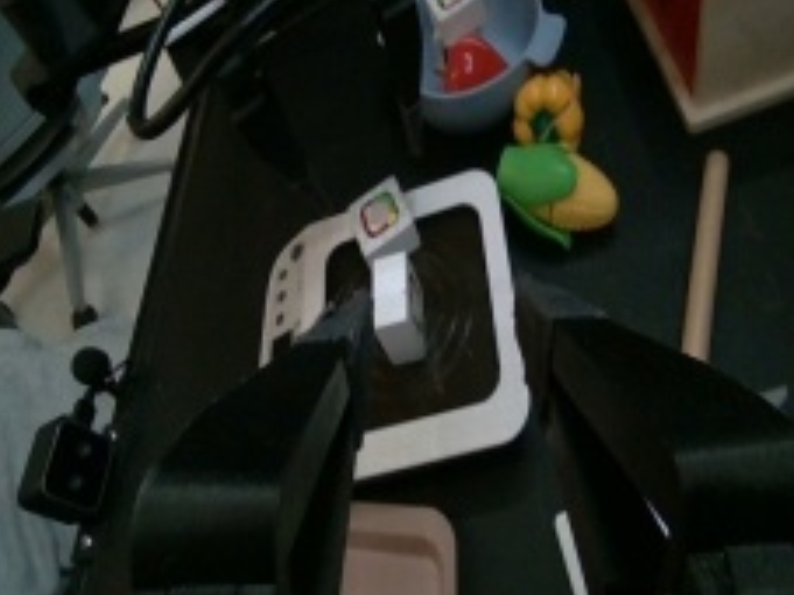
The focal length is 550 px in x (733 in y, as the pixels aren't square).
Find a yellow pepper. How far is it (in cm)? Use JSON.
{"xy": [547, 106], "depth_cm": 38.3}
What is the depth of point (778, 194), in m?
0.346
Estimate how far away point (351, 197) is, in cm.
45.6
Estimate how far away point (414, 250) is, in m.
0.373
